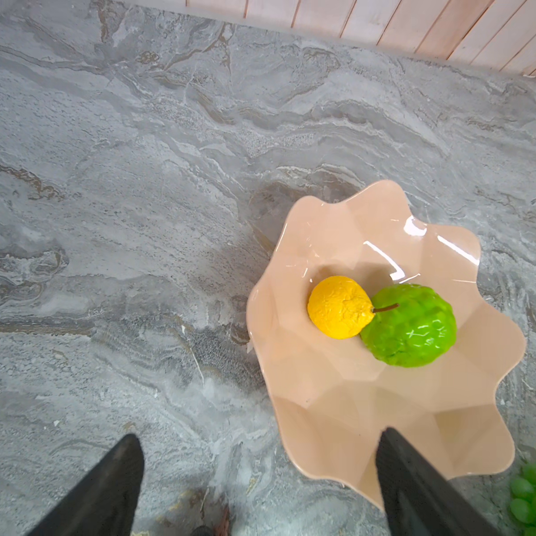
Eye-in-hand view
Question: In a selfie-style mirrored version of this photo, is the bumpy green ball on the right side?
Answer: No.

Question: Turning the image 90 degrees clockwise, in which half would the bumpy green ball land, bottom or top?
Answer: Bottom.

